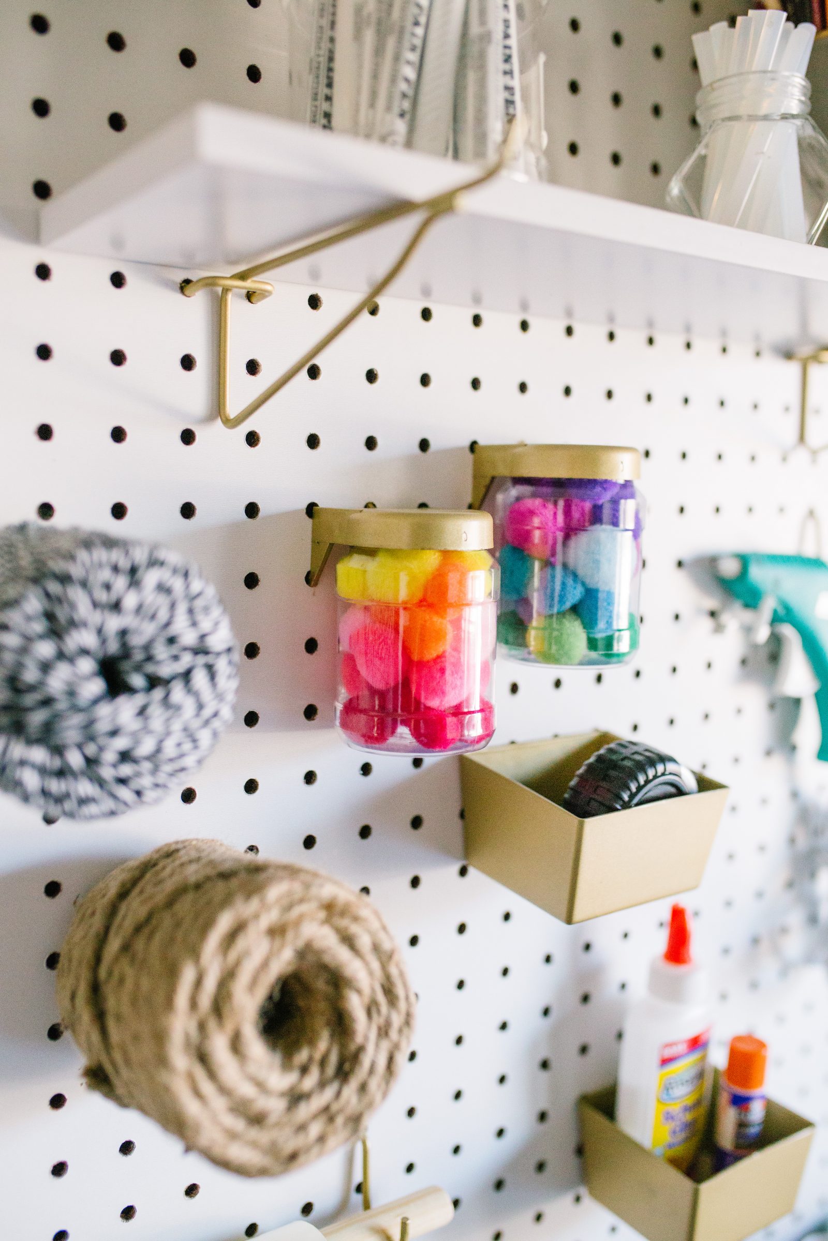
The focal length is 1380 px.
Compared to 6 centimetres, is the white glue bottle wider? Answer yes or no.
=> No
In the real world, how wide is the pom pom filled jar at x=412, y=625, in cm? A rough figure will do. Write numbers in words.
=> Five centimetres
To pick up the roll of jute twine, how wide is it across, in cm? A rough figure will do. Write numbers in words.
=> Nine centimetres
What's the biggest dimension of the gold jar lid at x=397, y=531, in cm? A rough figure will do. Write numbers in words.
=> Five centimetres
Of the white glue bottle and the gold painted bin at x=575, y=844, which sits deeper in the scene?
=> The white glue bottle
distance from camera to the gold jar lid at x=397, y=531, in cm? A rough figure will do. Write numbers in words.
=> Forty centimetres
